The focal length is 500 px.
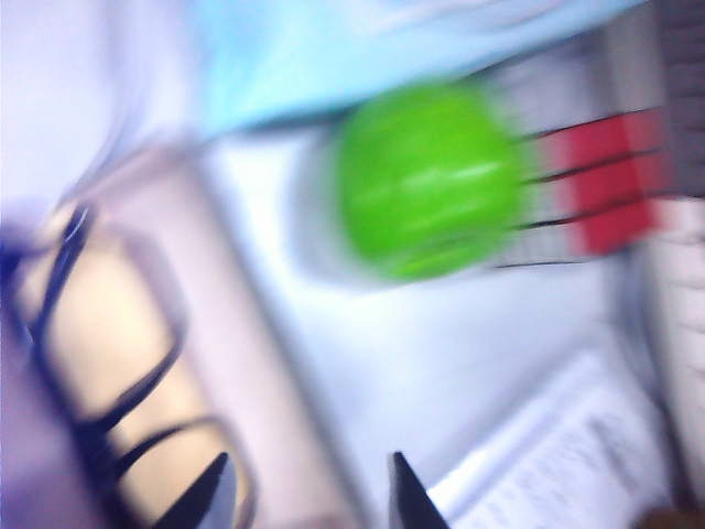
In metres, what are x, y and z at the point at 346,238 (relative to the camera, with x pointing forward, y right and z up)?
(0.182, -0.005, 0.009)

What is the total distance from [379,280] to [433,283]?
2.9 centimetres

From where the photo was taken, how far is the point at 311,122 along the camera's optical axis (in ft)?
0.75

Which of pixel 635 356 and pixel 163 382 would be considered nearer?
pixel 163 382

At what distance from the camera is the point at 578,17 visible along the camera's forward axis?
0.25 metres

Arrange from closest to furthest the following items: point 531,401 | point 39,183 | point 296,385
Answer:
1. point 39,183
2. point 296,385
3. point 531,401

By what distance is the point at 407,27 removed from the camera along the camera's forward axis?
206 millimetres

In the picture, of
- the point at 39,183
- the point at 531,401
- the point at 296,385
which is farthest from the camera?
the point at 531,401

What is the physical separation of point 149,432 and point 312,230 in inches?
4.18

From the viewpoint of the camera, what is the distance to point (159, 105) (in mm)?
206

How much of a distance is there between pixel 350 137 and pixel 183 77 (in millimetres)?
84

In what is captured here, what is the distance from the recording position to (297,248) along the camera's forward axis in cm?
22.5

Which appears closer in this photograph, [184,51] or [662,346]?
[184,51]

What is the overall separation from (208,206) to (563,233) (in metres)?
0.15

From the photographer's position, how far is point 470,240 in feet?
0.64

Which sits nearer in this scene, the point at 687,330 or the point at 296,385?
the point at 296,385

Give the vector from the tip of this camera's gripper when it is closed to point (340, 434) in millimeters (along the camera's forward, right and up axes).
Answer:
(131, 1, -41)

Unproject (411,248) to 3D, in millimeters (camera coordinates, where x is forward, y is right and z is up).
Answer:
(183, 19, 5)

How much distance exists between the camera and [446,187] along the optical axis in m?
0.17

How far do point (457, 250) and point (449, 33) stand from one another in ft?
0.31

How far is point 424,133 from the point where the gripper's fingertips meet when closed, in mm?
112

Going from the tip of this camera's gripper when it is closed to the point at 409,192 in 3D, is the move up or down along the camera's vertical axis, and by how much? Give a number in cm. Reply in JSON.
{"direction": "up", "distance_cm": 6.1}

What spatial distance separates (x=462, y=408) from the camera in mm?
251

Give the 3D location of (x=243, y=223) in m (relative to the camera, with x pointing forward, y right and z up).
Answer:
(0.217, -0.050, 0.017)

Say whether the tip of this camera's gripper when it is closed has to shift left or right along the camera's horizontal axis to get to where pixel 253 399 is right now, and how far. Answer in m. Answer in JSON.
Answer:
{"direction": "left", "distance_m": 0.036}

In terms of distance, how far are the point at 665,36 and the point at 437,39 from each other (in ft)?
0.47

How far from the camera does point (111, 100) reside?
0.655 feet
